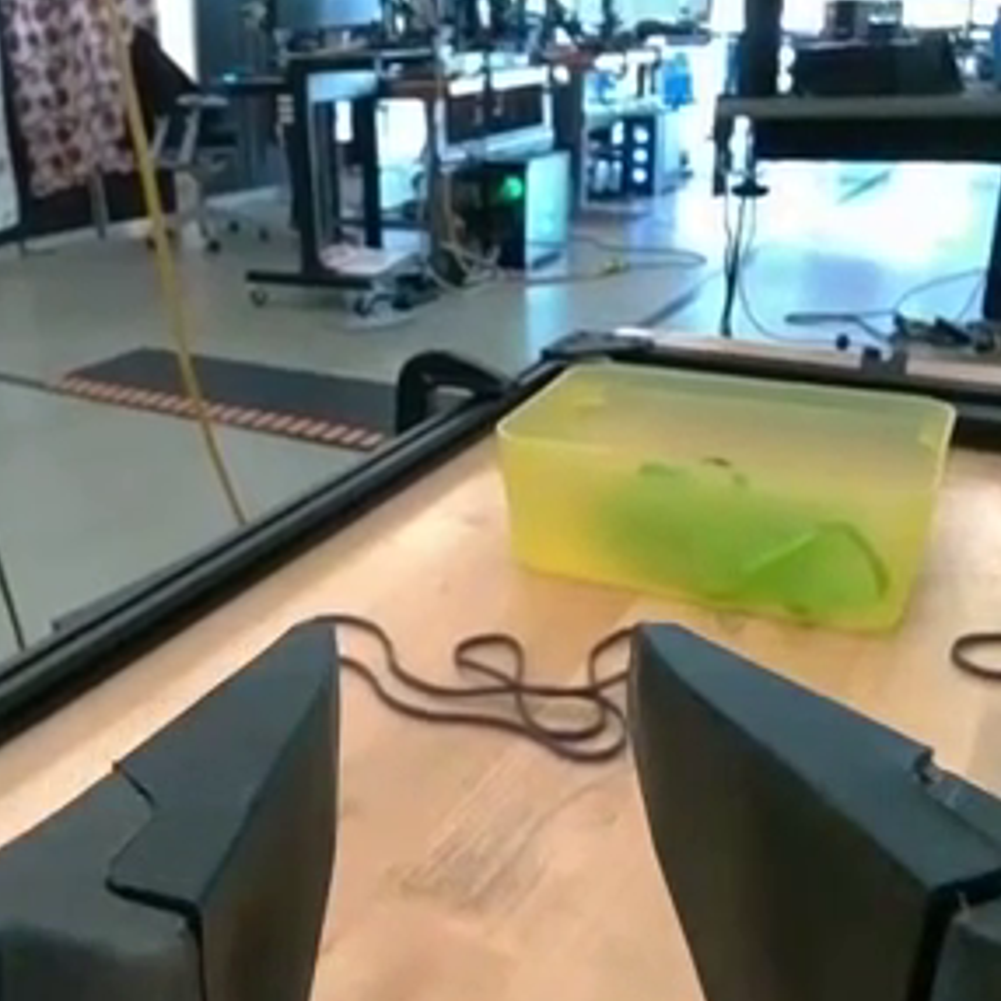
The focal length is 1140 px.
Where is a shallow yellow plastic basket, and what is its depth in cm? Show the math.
Pixel: (733, 491)
Opposite edges: (501, 466), (932, 519)
Size in the image = √((932 − 501)² + (519 − 466)²) = 434 px
Physical size ≈ 17.6 cm
Distance from the camera = focal length × physical size / size in the image = 1140 × 17.6 / 434 = 46.2 cm
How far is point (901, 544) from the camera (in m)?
0.45
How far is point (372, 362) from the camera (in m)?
3.76
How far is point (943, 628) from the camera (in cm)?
46.2
